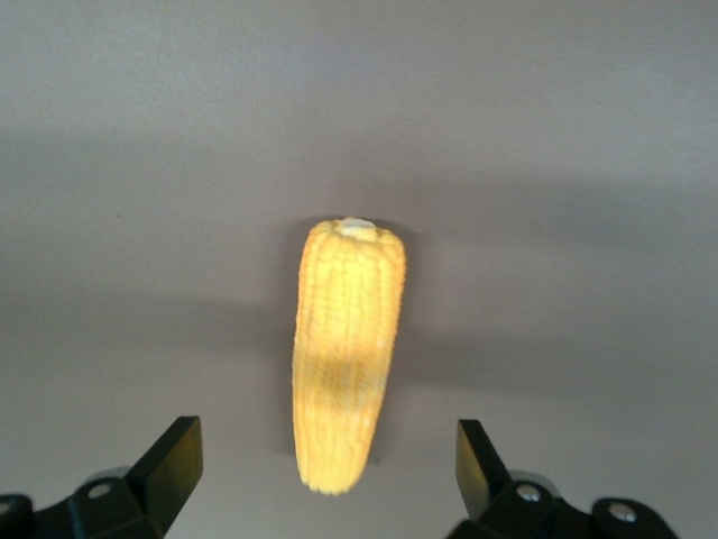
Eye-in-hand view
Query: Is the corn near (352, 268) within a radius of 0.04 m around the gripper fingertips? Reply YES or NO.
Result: NO
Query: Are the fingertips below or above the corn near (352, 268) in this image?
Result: below
